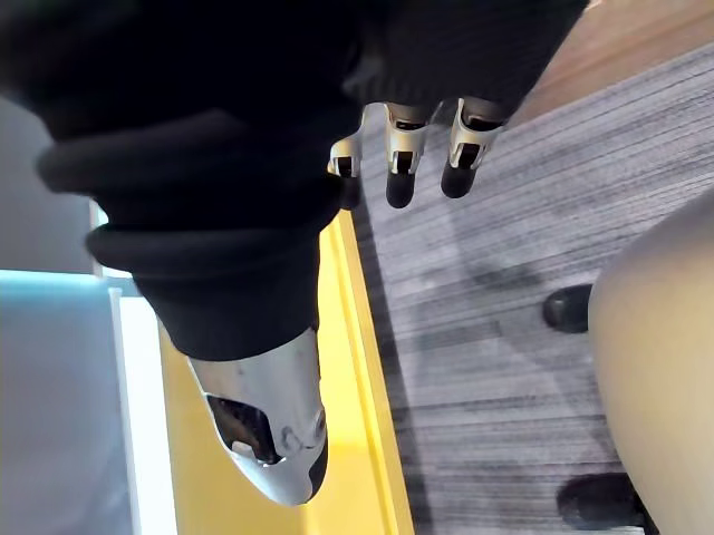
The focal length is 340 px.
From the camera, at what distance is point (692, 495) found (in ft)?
0.420

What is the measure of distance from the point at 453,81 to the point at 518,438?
61.9 cm

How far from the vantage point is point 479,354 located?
586mm

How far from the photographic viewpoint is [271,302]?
0.070 metres

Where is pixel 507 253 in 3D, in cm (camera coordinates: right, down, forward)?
(26.9, -4.4, 57.6)

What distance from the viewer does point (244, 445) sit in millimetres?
79

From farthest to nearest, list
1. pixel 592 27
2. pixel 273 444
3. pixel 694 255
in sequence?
pixel 592 27 → pixel 694 255 → pixel 273 444

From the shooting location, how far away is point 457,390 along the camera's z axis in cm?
59.9

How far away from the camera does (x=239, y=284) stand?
2.55 inches

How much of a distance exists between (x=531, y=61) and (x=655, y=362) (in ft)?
0.460

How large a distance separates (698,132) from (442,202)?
0.367 metres

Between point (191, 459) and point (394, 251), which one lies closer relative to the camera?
point (191, 459)

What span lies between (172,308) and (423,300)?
0.603m

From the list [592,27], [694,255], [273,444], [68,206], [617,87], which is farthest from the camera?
[68,206]

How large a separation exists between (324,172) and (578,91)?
61.3 cm

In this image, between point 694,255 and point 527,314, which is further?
point 527,314

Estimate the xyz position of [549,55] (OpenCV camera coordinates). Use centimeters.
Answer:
(4.0, -4.5, 6.8)

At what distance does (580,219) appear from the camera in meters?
0.529

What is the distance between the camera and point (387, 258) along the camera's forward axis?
2.247 ft

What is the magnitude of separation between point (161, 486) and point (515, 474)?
1.975 feet

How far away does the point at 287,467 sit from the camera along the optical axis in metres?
0.085

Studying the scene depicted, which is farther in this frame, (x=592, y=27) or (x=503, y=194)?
(x=503, y=194)

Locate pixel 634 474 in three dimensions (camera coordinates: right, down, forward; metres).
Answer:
(0.137, 0.094, 0.159)
